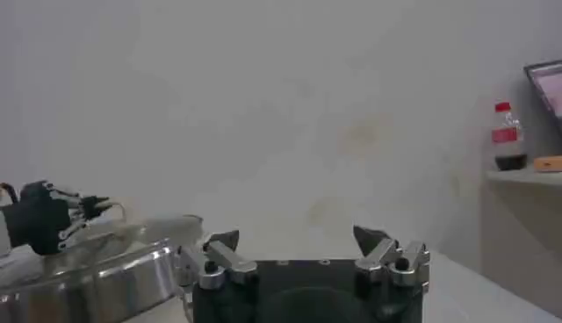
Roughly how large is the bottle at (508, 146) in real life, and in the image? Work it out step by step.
Physical size ≈ 16.7 cm
Edges: (502, 103), (512, 170)
Apparent size = sqrt((512 - 502)^2 + (170 - 103)^2) = 68 px
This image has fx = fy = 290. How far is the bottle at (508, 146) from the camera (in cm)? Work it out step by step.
Distance = focal length * physical size / apparent size = 290 * 16.7 / 68 = 71.2 cm
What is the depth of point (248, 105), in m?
0.704
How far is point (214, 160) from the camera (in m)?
0.700
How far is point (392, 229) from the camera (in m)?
0.752
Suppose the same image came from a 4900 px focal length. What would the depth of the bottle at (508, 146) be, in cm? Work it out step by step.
Distance = focal length * physical size / apparent size = 4900 * 16.7 / 68 = 1203.4 cm
